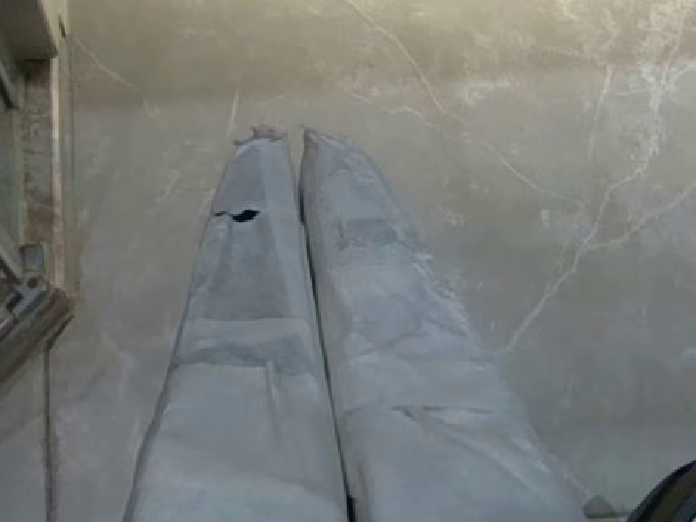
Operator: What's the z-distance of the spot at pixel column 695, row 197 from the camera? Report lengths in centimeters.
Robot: Close to 74.1 centimeters.
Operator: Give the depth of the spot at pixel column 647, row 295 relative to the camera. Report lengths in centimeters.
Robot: Roughly 71.3 centimeters.
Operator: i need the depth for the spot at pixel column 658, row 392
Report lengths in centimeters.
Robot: Its depth is about 69.1 centimeters.
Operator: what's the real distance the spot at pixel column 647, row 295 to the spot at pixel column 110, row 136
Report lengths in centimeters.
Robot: Somewhere around 40.8 centimeters.
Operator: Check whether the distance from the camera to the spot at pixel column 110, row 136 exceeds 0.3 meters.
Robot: Yes.
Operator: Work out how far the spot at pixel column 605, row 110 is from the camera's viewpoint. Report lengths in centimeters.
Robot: 75.7 centimeters from the camera.
